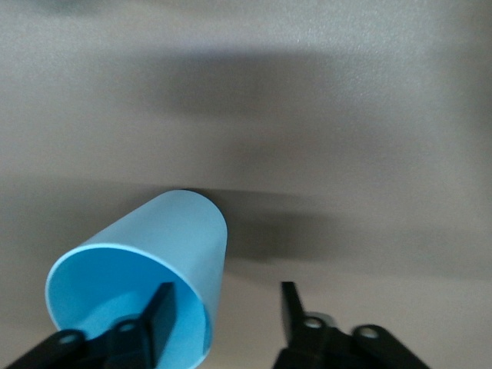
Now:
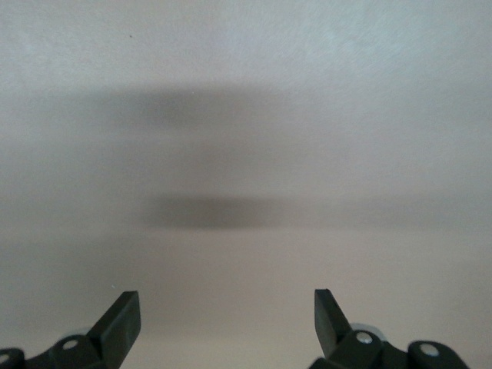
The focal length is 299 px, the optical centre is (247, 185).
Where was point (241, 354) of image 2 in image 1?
out of view
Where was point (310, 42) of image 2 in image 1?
out of view
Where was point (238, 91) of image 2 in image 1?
out of view
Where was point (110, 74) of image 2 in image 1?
out of view
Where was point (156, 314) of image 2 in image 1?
out of view
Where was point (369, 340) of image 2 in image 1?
on the gripper
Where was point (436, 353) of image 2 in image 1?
on the gripper
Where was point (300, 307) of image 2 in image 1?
out of view
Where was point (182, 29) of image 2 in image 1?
out of view
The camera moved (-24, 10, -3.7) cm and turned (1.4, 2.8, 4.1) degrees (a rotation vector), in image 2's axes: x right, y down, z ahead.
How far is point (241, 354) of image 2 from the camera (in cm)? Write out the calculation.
Same point in image 1: out of view, so can't triangulate
Depth ~ 35.0 cm
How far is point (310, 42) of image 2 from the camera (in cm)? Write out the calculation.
Same point in image 1: out of view, so can't triangulate
Depth ~ 23.6 cm
